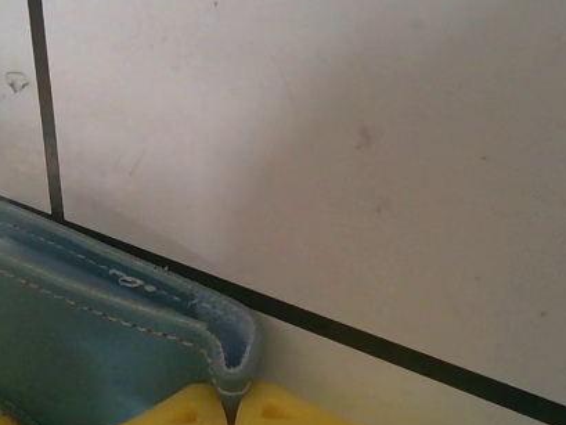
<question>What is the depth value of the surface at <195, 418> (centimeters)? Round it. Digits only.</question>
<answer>8</answer>
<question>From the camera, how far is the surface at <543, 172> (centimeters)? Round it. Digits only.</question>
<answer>7</answer>
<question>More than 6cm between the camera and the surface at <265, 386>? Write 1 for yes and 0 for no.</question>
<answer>1</answer>
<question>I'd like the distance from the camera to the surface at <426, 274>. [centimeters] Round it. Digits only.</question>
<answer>8</answer>
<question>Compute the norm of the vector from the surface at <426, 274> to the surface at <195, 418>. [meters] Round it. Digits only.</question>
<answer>0.04</answer>
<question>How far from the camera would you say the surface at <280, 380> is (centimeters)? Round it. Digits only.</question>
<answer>10</answer>
